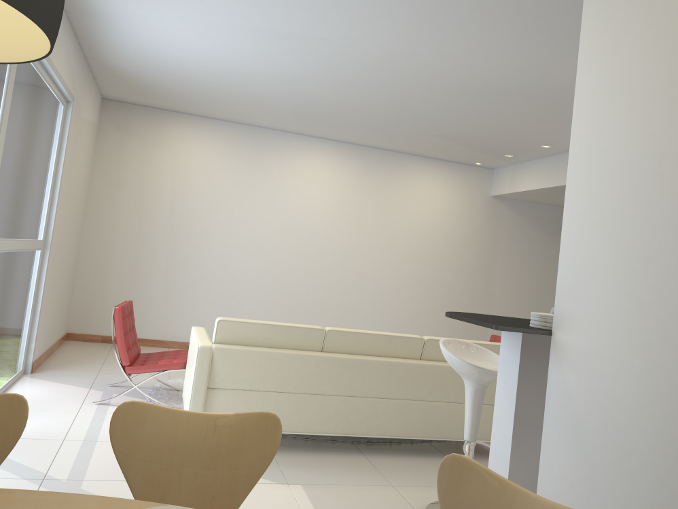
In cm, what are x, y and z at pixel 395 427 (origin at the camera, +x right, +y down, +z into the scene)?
(43, 130, 459)

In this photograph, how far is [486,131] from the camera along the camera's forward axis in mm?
7187

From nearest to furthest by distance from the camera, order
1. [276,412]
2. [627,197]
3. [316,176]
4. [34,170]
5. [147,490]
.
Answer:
1. [147,490]
2. [627,197]
3. [276,412]
4. [34,170]
5. [316,176]

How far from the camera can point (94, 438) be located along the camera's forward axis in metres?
4.21

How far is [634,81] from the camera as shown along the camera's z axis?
7.51ft

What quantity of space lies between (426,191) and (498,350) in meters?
4.73

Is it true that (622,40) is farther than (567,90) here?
No

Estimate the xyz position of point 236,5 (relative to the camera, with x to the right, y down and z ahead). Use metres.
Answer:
(-0.76, -1.84, 4.35)

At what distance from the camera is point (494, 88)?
5.55 metres

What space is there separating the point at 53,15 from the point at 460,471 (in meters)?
1.48

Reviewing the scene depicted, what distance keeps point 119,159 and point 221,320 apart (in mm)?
4659

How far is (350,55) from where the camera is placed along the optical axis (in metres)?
5.12

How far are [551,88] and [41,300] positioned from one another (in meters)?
5.17

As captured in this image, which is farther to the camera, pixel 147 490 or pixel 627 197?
pixel 627 197

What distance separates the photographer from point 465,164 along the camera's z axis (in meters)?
9.37

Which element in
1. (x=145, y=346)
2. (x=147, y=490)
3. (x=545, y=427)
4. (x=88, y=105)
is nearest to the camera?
(x=147, y=490)

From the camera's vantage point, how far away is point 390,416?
15.0 feet

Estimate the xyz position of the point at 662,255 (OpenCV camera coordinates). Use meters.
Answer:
(1.12, 0.00, 2.08)

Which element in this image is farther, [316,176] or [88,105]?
[316,176]

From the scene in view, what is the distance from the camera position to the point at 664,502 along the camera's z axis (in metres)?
1.98

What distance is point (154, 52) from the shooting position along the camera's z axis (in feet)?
18.7

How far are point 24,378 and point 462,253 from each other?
622 cm

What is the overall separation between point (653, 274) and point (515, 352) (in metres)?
1.11
